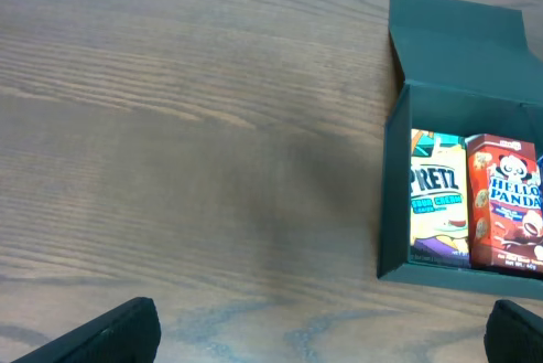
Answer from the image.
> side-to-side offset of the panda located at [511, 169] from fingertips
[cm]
19.4 cm to the right
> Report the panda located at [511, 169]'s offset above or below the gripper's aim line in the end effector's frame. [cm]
6.6 cm down
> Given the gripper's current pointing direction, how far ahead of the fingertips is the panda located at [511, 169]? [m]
0.264 m
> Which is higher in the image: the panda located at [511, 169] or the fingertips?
the panda located at [511, 169]
